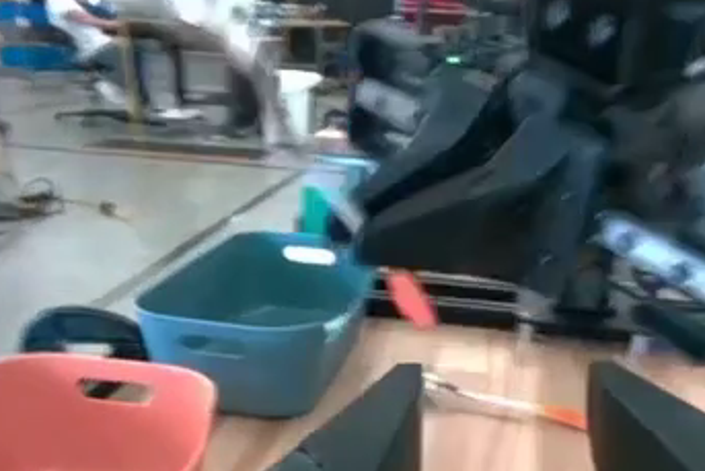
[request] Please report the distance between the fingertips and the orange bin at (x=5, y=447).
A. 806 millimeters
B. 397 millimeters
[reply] B. 397 millimeters
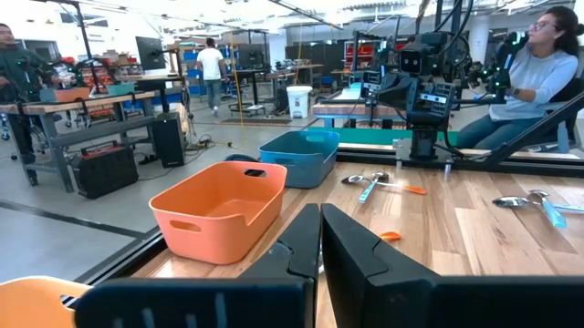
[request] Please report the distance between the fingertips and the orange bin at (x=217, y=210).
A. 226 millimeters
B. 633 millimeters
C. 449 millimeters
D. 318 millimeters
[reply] C. 449 millimeters
